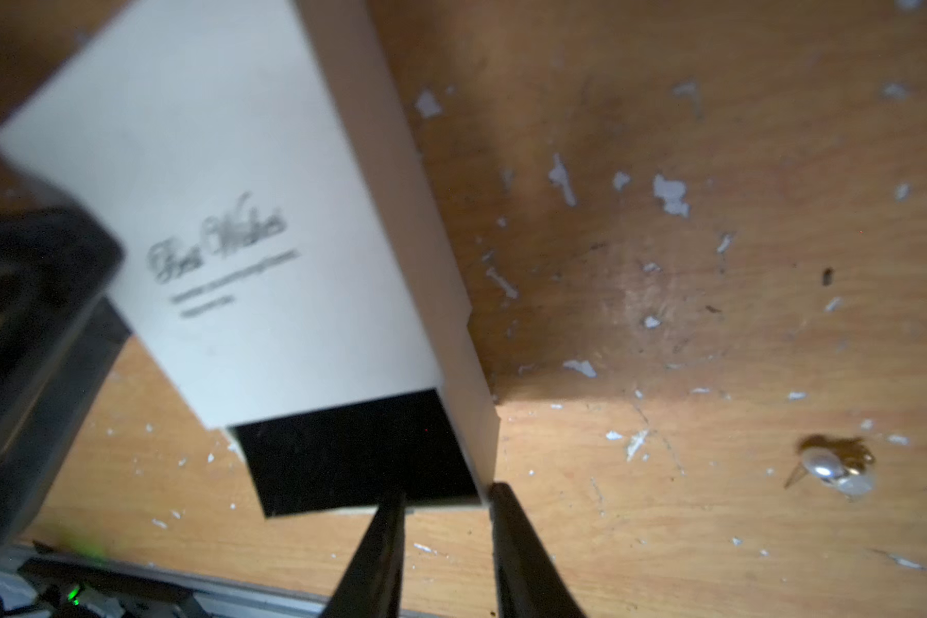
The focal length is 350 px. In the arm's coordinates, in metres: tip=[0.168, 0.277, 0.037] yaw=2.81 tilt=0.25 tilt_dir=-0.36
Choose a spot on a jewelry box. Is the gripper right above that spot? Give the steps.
Jewelry box: pixel (238, 213)
Spot straight below the gripper: (452, 508)
Gap right in the picture ≈ -0.042 m
Gap up in the picture ≈ 0.073 m
Picture right, in the arm's axes = (cos(yaw), sin(yaw)) = (cos(2.81), sin(2.81)) = (-0.946, 0.326)
Picture up, in the arm's axes = (-sin(yaw), cos(yaw)) = (-0.326, -0.946)
Move = gap right * picture right + gap up * picture up = -0.042 * (-0.946, 0.326) + 0.073 * (-0.326, -0.946) = (0.016, -0.083) m
New position = tip + move = (0.168, 0.277) + (0.016, -0.083) = (0.184, 0.194) m
Length of the move = sqrt(0.016^2 + (-0.083)^2) = 0.085 m
Lined up (within 0.02 m)? 0.085 >= 0.02, so no
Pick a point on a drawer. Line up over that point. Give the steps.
Drawer: pixel (355, 455)
Spot straight below the gripper: (452, 508)
Gap right in the picture ≈ -0.026 m
Gap up in the picture ≈ 0.012 m
Picture right, in the arm's axes = (cos(yaw), sin(yaw)) = (cos(2.81), sin(2.81)) = (-0.946, 0.326)
Picture up, in the arm's axes = (-sin(yaw), cos(yaw)) = (-0.326, -0.946)
Move = gap right * picture right + gap up * picture up = -0.026 * (-0.946, 0.326) + 0.012 * (-0.326, -0.946) = (0.021, -0.020) m
New position = tip + move = (0.168, 0.277) + (0.021, -0.020) = (0.189, 0.257) m
Length of the move = sqrt(0.021^2 + (-0.020)^2) = 0.029 m
Lined up before the move (within 0.02 m)? 0.029 >= 0.02, so no
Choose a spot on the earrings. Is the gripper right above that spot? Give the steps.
Earrings: pixel (836, 467)
Spot straight below the gripper: (452, 508)
Gap right in the picture ≈ 0.100 m
Gap up in the picture ≈ 0.010 m
Picture right, in the arm's axes = (cos(yaw), sin(yaw)) = (cos(2.81), sin(2.81)) = (-0.946, 0.326)
Picture up, in the arm's axes = (-sin(yaw), cos(yaw)) = (-0.326, -0.946)
Move = gap right * picture right + gap up * picture up = 0.100 * (-0.946, 0.326) + 0.010 * (-0.326, -0.946) = (-0.098, 0.023) m
New position = tip + move = (0.168, 0.277) + (-0.098, 0.023) = (0.070, 0.300) m
Length of the move = sqrt((-0.098)^2 + 0.023^2) = 0.101 m
Lined up (within 0.02 m)? 0.101 >= 0.02, so no
